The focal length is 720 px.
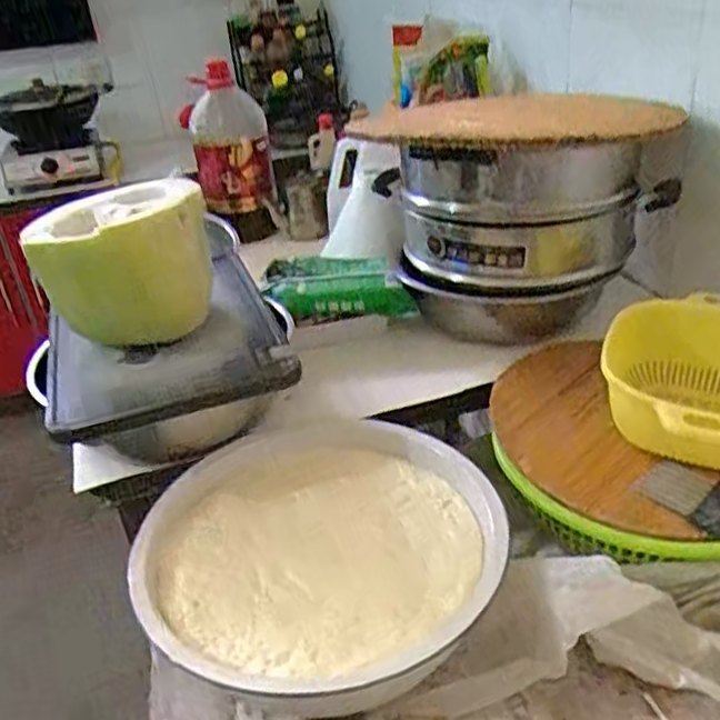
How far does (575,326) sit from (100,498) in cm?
69.8

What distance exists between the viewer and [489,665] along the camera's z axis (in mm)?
725

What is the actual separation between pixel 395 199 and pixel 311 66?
4.278 ft

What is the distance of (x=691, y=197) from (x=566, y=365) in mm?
293

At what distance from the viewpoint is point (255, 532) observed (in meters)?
0.81

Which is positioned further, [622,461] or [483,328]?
[483,328]

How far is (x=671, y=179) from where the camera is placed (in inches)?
39.20

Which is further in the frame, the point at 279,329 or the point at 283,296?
the point at 283,296

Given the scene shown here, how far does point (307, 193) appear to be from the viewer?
155.1 centimetres

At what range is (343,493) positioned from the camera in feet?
2.81

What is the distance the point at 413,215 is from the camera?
40.71 inches

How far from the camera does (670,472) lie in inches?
31.98

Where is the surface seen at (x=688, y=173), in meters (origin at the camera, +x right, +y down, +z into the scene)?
(0.451, -0.256, 0.993)

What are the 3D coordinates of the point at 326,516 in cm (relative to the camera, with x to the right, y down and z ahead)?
(-3.9, 17.9, 82.7)

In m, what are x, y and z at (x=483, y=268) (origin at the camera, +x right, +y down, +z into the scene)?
(0.175, -0.130, 1.022)

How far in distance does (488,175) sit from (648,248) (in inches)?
11.30

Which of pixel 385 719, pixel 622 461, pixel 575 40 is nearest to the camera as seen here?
pixel 385 719

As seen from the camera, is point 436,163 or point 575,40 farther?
point 575,40

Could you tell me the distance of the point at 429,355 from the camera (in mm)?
1110

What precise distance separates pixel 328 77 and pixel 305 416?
1781 millimetres

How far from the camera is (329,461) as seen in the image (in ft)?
2.97

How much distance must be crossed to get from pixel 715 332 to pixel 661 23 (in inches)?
17.46

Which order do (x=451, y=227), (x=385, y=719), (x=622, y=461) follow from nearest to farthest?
(x=385, y=719) < (x=622, y=461) < (x=451, y=227)
